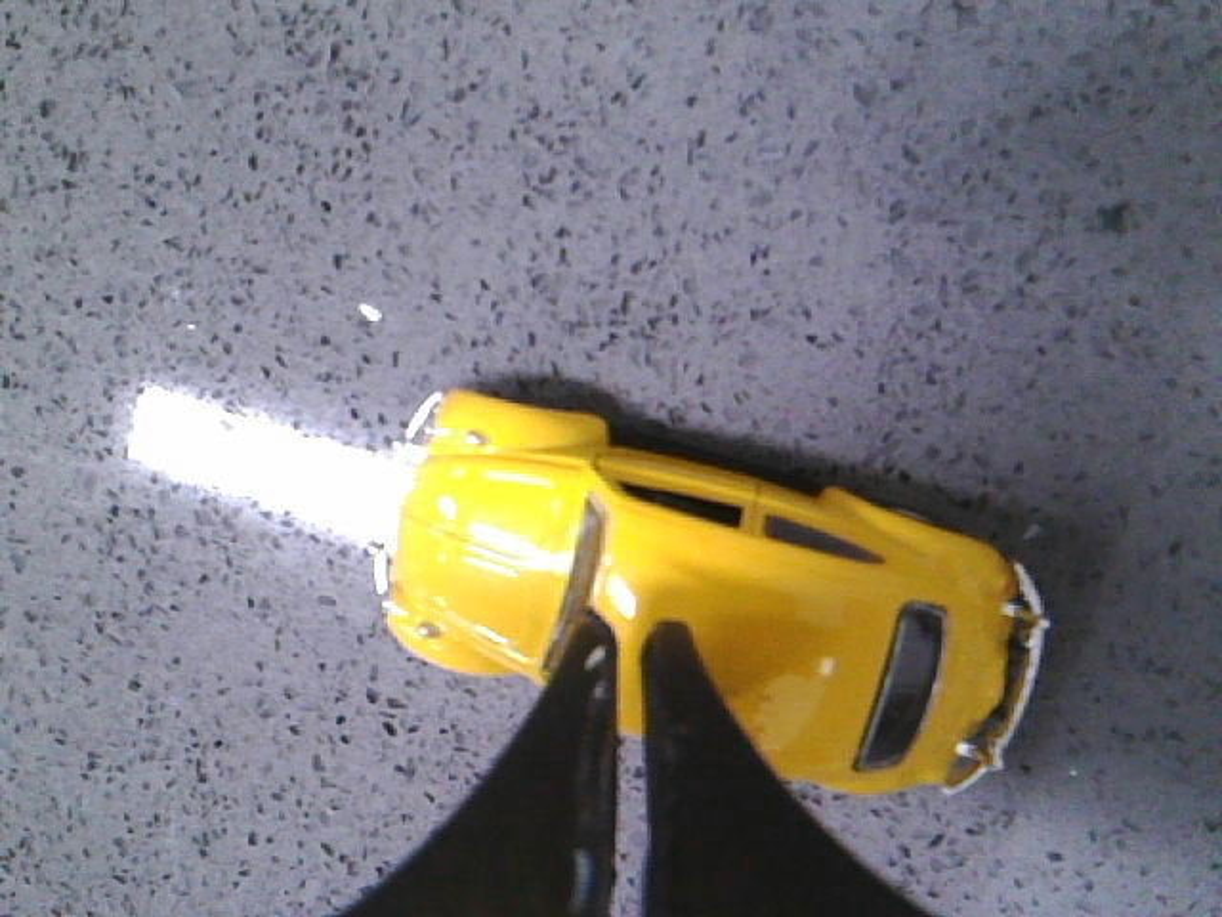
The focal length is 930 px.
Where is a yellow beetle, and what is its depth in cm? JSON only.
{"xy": [867, 639], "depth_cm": 13.8}
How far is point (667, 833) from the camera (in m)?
0.073
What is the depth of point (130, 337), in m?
0.187
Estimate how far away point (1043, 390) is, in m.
0.165
